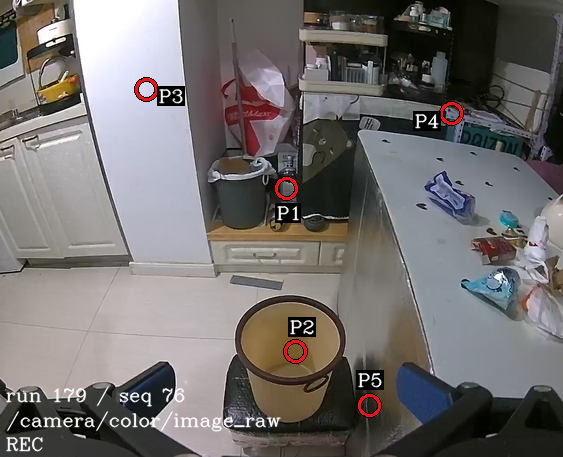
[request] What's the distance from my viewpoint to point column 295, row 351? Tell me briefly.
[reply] It's roughly 88.9 cm from the lens.
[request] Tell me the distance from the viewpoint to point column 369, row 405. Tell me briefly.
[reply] The camera is 67.0 cm from point column 369, row 405.
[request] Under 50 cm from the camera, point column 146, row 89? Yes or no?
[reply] No.
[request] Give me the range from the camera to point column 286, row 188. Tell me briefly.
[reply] About 153.1 cm from the camera.
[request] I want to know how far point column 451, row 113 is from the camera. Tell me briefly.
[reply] 112.2 cm from the camera.
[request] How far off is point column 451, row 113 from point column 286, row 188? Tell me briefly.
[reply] They're about 79.1 cm apart.
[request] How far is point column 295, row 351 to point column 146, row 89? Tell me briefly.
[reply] I'd say 104.9 cm.
